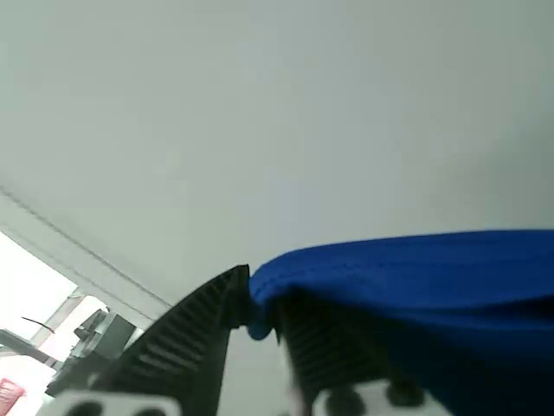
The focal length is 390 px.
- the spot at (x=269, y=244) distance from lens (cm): 51.8
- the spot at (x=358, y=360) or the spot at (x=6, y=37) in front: spot at (x=358, y=360)
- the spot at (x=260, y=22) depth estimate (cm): 41.0
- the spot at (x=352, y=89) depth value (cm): 42.6
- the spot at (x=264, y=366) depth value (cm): 60.3
